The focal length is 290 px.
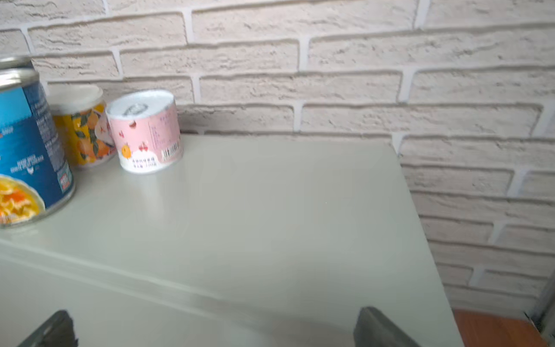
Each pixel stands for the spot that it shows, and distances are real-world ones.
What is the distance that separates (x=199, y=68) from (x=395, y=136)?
0.325 metres

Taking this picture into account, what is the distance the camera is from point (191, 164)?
12.20 inches

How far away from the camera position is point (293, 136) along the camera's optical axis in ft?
1.670

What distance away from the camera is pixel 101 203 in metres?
0.249

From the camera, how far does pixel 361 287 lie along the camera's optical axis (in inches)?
7.68

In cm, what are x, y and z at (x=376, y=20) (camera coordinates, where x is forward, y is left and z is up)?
(41.3, -12.5, 19.1)

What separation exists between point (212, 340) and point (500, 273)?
58.2 centimetres

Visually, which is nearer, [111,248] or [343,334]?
[343,334]

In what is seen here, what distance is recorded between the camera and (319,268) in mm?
204

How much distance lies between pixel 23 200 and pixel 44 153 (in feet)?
0.135

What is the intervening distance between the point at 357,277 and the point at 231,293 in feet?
0.262

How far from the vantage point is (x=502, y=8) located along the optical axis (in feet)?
1.328

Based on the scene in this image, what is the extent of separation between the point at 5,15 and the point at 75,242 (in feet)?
1.632

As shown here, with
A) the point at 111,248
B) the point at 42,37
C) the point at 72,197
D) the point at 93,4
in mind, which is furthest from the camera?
the point at 42,37

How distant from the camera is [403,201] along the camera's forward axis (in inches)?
10.44

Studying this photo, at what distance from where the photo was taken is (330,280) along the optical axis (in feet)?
0.646

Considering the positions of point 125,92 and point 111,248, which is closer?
point 111,248

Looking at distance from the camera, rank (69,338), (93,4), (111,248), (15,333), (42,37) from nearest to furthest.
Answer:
(69,338) → (111,248) → (15,333) → (93,4) → (42,37)

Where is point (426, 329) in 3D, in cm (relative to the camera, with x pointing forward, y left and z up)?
(17.7, -7.4, -7.6)

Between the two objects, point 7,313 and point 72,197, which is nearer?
point 72,197

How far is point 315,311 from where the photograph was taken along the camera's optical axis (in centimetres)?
17.8

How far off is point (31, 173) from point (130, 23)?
31.3 centimetres

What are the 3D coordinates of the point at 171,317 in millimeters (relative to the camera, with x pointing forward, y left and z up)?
(204, 79, -99)
